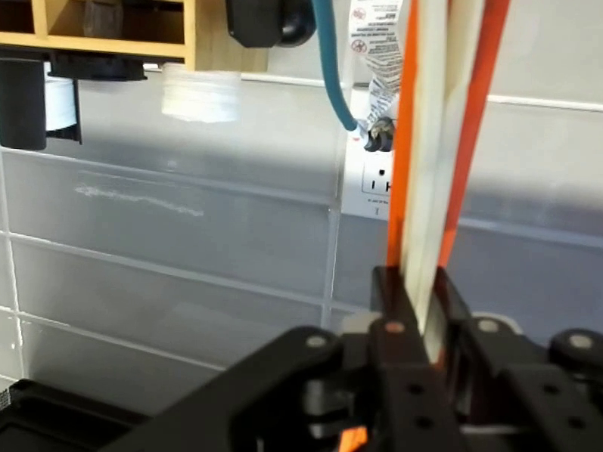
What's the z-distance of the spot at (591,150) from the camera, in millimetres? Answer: The depth is 438 millimetres.
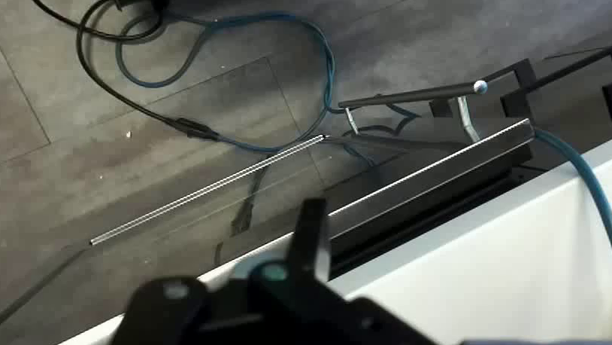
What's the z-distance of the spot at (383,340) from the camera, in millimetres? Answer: The depth is 88 millimetres.
